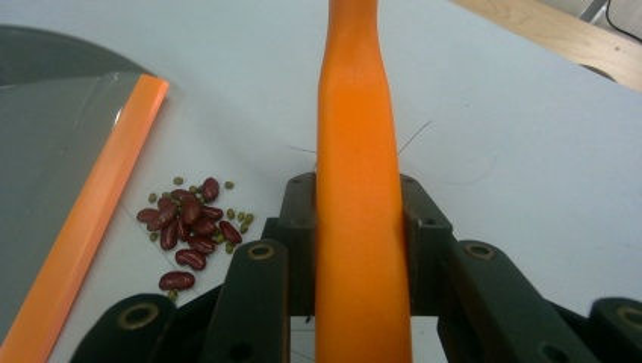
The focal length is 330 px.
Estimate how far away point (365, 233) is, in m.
0.083
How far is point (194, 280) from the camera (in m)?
0.157
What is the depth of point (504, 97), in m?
0.227
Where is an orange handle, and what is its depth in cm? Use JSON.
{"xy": [362, 309], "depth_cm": 7.5}
